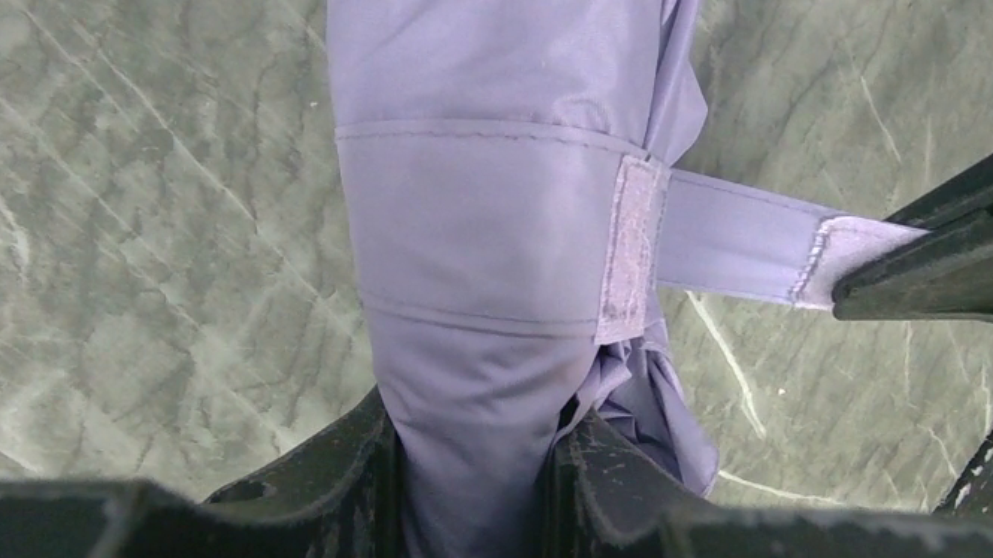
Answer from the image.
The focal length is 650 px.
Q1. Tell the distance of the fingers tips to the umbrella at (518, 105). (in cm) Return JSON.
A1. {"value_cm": 7.5}

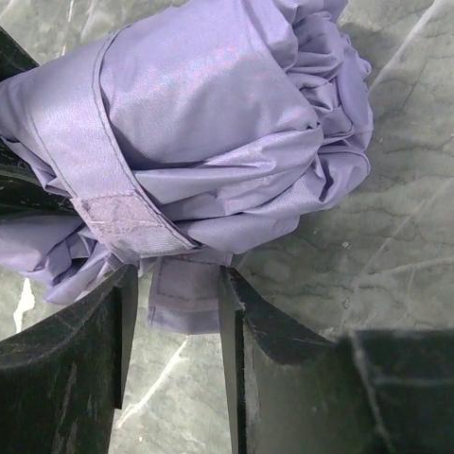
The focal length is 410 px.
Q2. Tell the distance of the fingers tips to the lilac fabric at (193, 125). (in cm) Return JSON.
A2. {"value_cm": 6.6}

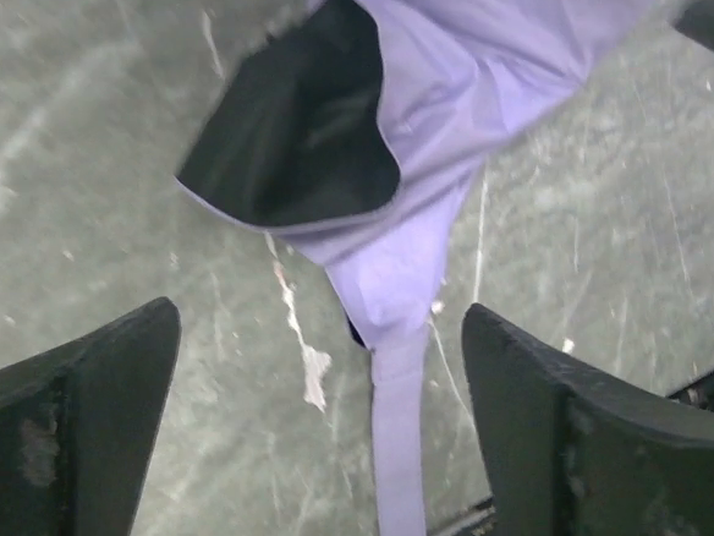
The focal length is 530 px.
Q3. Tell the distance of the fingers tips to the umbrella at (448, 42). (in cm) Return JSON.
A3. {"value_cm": 13.2}

